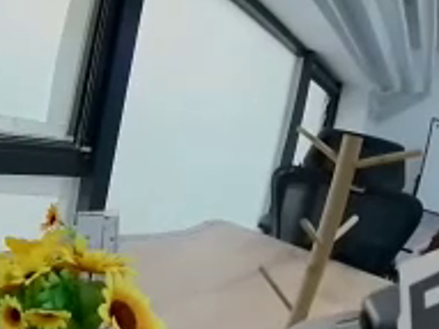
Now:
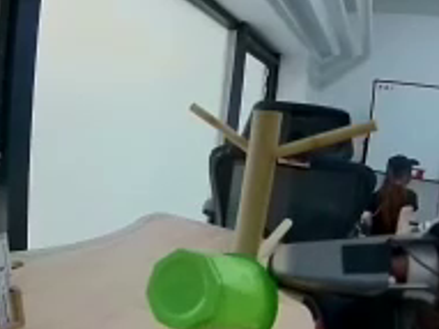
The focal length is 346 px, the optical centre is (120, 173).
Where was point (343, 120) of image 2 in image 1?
[399, 153]
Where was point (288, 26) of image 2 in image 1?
[353, 58]
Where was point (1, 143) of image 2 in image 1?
[92, 139]
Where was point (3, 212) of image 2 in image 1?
[85, 200]
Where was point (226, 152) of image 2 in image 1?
[288, 172]
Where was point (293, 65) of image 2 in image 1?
[353, 96]
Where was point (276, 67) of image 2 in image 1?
[337, 96]
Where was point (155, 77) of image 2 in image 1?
[226, 95]
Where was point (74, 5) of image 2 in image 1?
[164, 23]
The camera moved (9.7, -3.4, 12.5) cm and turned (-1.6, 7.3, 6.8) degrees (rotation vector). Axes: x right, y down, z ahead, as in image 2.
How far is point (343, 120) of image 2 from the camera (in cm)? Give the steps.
Match in image 1: (399, 153)
Lens distortion: too large to triangulate
Depth: about 89.1 cm
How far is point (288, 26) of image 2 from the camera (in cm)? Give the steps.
Match in image 1: (353, 58)
Lens distortion: too large to triangulate
Depth: about 211.8 cm
